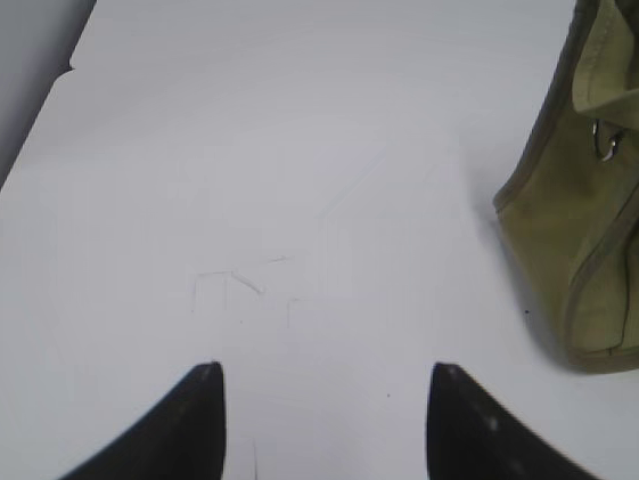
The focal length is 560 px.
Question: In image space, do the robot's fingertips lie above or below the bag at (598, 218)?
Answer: Below.

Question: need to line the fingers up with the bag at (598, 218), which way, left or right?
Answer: Right.

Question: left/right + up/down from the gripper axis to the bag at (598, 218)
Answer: Right by 160 mm; down by 21 mm.

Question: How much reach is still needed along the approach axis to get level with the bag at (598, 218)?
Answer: 212 mm.

